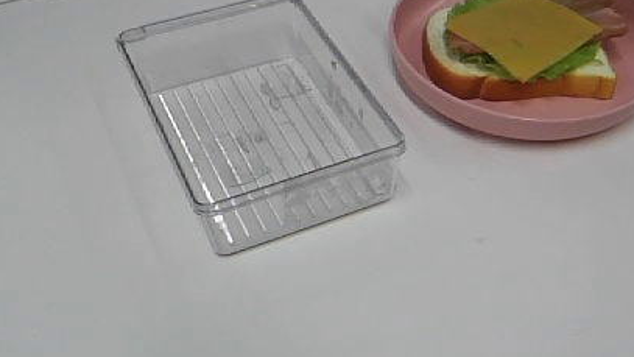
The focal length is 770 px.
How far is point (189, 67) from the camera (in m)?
0.57
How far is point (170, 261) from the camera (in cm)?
46.6
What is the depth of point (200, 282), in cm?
45.5
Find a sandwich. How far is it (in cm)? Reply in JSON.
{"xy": [511, 41], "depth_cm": 55.9}
